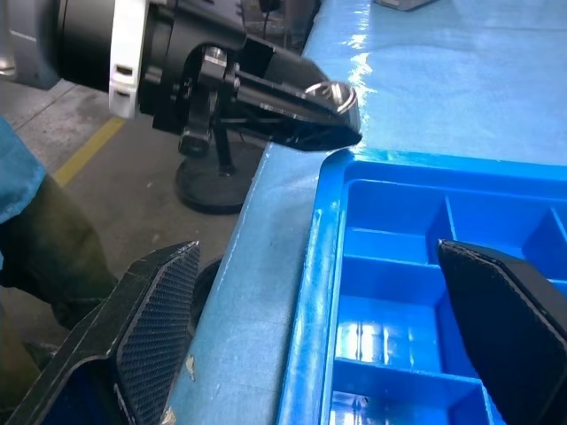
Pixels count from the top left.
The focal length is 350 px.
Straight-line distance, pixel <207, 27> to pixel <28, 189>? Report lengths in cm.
approx 40.7 centimeters
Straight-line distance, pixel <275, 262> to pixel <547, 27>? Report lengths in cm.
approx 49.6 centimeters
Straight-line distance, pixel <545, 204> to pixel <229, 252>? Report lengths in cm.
approx 17.8 centimeters
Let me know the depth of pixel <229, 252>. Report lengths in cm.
Looks like 22.3 centimeters.
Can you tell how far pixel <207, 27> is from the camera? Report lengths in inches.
The camera is 5.4 inches from pixel <207, 27>.
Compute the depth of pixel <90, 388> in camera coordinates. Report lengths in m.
0.059 meters.
